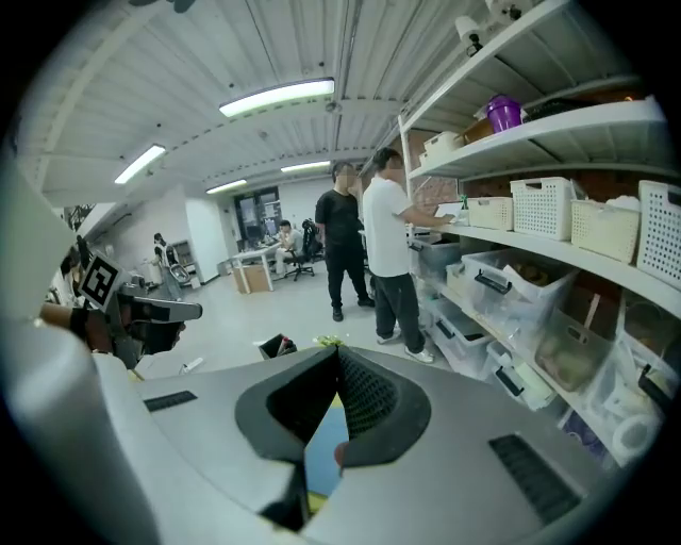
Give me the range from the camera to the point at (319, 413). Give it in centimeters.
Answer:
7.6 cm.
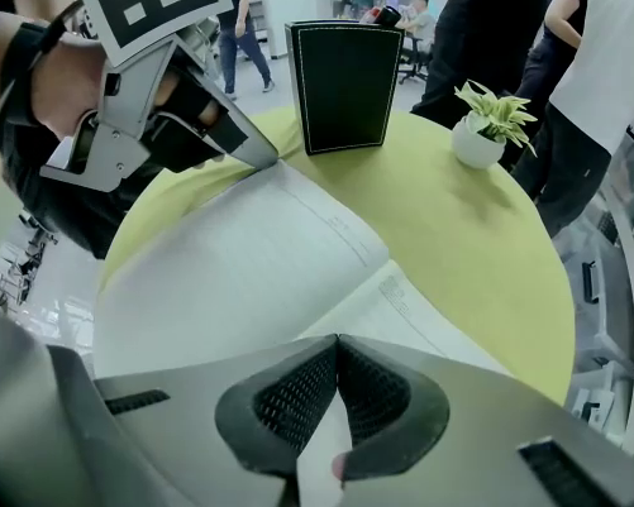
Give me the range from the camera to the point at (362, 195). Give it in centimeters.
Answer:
16.3 cm.
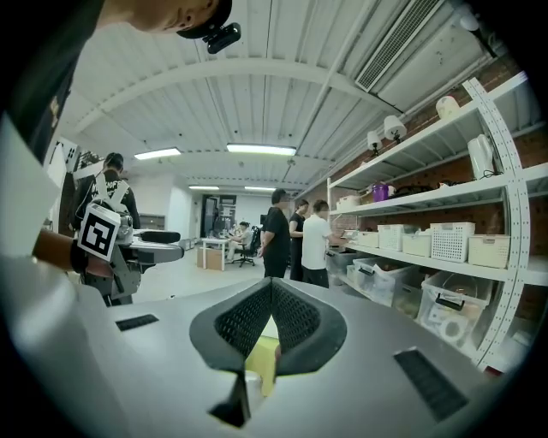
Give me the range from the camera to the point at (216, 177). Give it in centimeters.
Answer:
471.1 cm.
